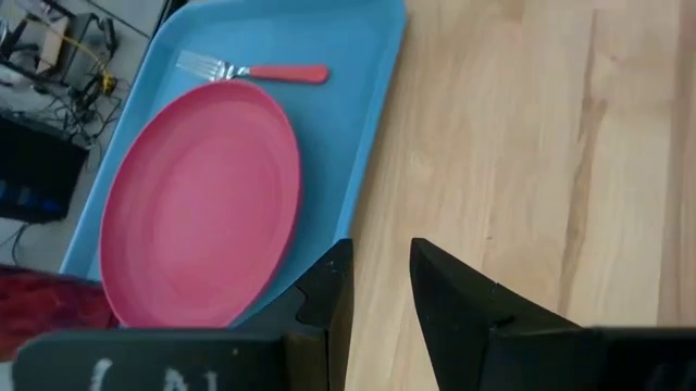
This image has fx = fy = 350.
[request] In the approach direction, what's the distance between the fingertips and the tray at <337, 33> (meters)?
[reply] 0.289 m in the pointing direction.
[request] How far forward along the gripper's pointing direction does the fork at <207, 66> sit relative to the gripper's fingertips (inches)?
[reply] 14.1 in ahead.
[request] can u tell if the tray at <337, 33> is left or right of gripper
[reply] Left, as far as I can tell.
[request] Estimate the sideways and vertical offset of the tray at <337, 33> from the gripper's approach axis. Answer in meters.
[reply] You'd move 0.024 m left and 0.092 m up.
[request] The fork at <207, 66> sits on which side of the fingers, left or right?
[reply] Pretty sure it's left.
